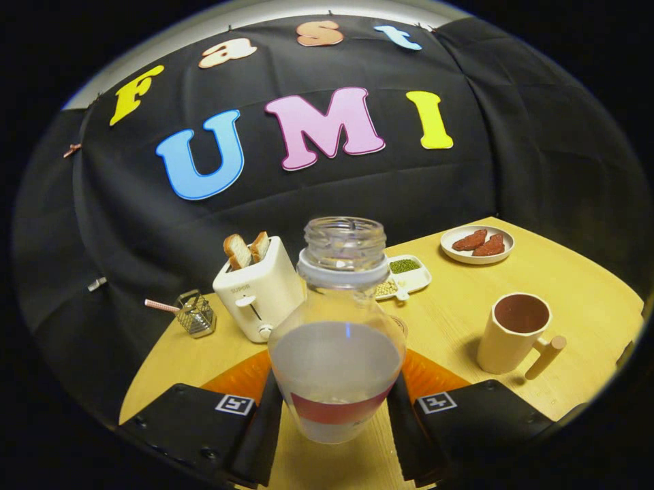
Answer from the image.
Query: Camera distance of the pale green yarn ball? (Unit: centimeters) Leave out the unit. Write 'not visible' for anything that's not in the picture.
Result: not visible
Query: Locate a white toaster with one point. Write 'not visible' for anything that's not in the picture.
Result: <258, 289>
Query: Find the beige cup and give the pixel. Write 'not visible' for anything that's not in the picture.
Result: <514, 334>
